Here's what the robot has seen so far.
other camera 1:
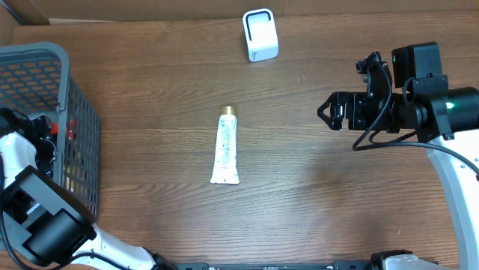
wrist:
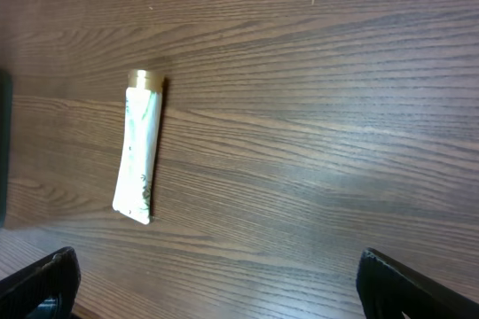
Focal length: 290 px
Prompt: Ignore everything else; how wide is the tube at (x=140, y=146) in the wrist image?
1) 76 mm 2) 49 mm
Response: 2

